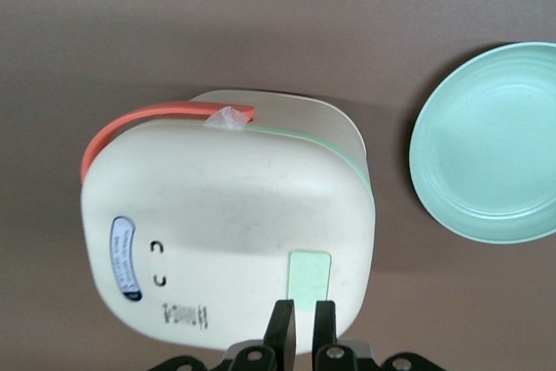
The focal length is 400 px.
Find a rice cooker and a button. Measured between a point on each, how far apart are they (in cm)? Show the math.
Rice cooker: at (221, 222), depth: about 23.1 cm
Button: at (308, 275), depth: about 24.3 cm
Difference in the image plane: about 6.1 cm
Depth difference = 24.3 - 23.1 = 1.2 cm
Distance = sqrt(difference in the image plane^2 + depth difference^2) = sqrt(6.1^2 + 1.2^2) = 6.2 cm
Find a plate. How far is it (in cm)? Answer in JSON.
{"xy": [520, 141], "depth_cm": 38.5}
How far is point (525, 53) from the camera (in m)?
0.35
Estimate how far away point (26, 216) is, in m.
0.46
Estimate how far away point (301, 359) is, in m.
0.52
